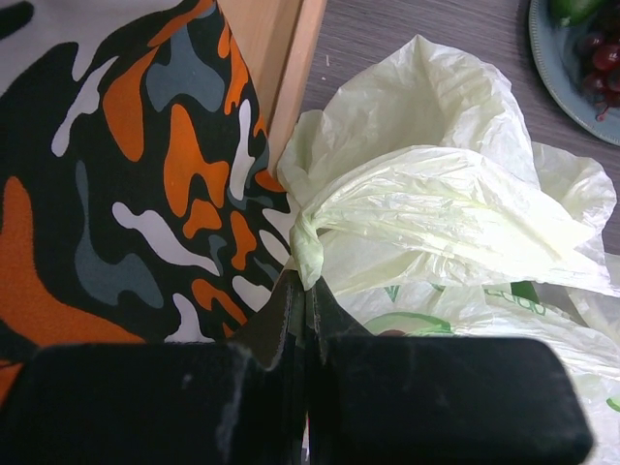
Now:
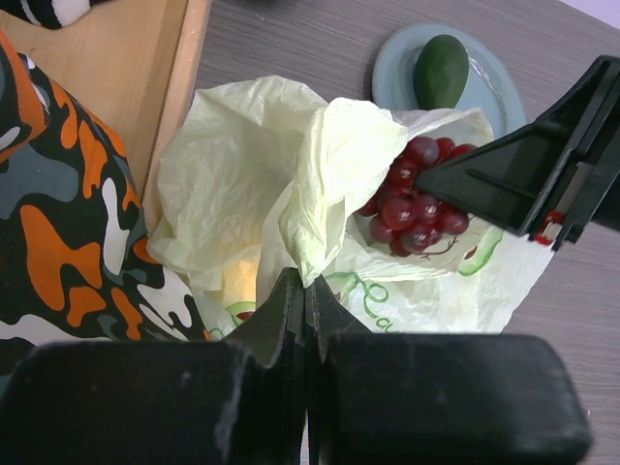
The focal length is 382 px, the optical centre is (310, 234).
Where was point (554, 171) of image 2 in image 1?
out of view
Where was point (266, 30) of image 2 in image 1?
out of view
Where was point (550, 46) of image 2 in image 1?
out of view
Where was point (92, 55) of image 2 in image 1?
out of view
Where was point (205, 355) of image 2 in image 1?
on the gripper
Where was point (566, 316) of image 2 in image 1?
out of view
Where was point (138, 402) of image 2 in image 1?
on the gripper
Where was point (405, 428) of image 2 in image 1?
on the gripper
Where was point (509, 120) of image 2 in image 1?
out of view
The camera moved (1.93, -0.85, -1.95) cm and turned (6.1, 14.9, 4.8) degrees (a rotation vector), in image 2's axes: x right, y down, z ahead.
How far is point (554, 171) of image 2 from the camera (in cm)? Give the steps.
Same point in image 1: out of view, so can't triangulate
Estimated depth ≈ 19.7 cm
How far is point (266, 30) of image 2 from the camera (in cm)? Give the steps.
Same point in image 1: out of view, so can't triangulate
Estimated depth ≈ 41.0 cm
